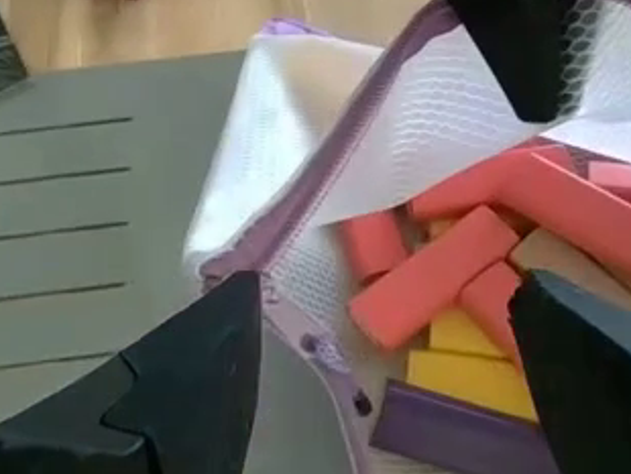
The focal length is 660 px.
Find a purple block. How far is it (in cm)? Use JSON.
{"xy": [442, 432], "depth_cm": 24.2}
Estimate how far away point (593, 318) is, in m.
0.09
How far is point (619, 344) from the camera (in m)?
0.08
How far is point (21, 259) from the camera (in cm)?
30.2
